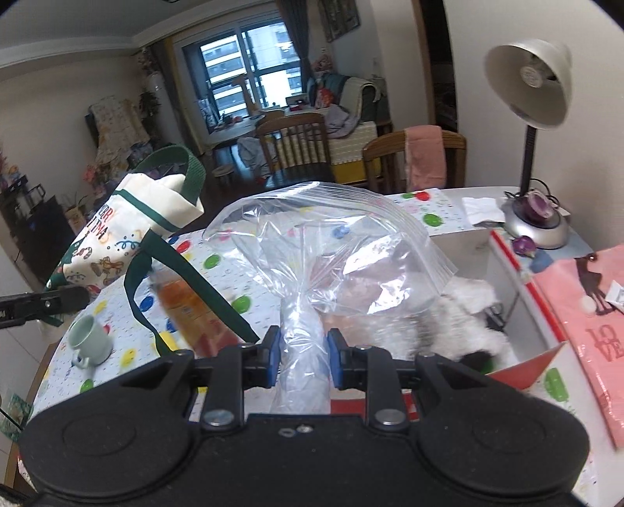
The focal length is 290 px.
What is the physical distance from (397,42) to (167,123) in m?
3.752

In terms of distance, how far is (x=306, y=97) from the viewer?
3.840 metres

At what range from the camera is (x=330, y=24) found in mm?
2621

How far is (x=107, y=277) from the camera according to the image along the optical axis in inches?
6.87

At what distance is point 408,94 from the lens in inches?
66.31

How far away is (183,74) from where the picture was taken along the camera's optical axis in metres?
3.643

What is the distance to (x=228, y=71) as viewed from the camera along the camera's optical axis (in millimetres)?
3795

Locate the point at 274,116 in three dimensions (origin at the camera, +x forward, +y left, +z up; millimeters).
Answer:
(3663, 465, 2079)

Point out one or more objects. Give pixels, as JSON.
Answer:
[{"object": "clear zip bag", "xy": [332, 250]}]

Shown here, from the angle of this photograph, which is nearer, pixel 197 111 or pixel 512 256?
pixel 512 256

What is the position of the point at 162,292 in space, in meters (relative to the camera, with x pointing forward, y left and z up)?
(0.320, 0.175, -0.032)

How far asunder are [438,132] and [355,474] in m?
1.137

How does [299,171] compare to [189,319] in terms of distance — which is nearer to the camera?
[189,319]

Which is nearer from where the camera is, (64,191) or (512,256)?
(512,256)

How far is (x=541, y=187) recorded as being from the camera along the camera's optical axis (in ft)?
1.599

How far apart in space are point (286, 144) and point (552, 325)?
5.959ft

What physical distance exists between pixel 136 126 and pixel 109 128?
2.027 feet

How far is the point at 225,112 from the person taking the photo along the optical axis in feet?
13.776
